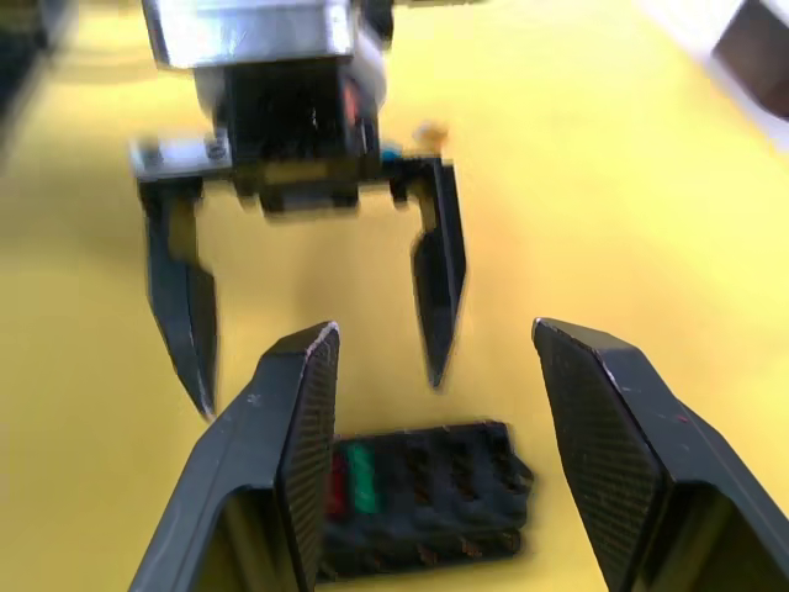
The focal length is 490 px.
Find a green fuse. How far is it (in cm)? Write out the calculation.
Position in the image: (360, 459)
Endpoints: (358, 445), (367, 513)
Size in the image = √((367 − 358)² + (513 − 445)²) = 69 px
Actual size ≈ 2.4 cm
Distance = focal length × actual size / size in the image = 490 × 2.4 / 69 = 17.0 cm
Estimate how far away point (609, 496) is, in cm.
6.9
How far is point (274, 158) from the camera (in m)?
0.149
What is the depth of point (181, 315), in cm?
15.3
